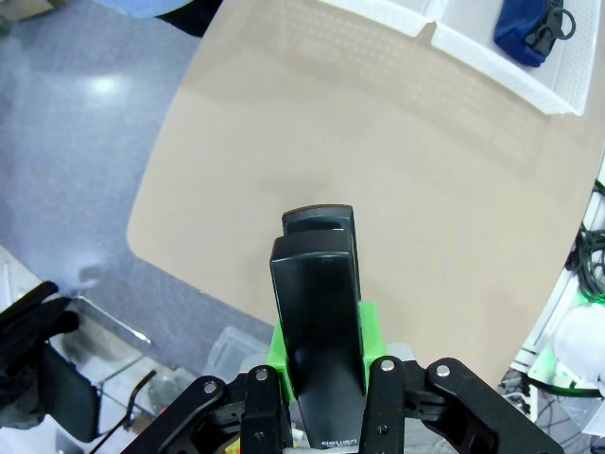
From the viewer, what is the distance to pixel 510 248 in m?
0.405

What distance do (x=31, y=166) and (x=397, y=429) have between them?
212.7 centimetres

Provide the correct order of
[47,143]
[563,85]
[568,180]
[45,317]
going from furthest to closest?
1. [47,143]
2. [45,317]
3. [568,180]
4. [563,85]

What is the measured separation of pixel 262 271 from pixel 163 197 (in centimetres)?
17.0

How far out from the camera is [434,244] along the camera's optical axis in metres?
0.415

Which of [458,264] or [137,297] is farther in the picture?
[137,297]

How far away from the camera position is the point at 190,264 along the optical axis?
44.9 centimetres

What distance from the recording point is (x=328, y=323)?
0.112m

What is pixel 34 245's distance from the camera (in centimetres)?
152.7

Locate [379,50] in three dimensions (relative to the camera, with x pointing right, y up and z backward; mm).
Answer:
(96, 231, -388)

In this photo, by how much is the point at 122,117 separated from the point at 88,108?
0.244 meters

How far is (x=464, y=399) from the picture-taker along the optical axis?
0.278 feet

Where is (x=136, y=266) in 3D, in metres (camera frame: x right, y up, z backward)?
(-0.776, -0.158, -1.458)

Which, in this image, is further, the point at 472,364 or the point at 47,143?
the point at 47,143

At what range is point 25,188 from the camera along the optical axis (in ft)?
4.890

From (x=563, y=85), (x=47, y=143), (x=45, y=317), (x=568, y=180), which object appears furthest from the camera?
(x=47, y=143)

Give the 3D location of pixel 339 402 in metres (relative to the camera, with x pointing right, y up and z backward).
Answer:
(0.014, -0.065, -0.120)

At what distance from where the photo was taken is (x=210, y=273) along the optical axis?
44.9cm

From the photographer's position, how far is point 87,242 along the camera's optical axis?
1477mm

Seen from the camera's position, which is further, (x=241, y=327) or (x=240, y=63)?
(x=241, y=327)

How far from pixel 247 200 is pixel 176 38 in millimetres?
1305

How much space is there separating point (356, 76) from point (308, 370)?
0.376 metres

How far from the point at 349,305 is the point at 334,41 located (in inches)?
15.30
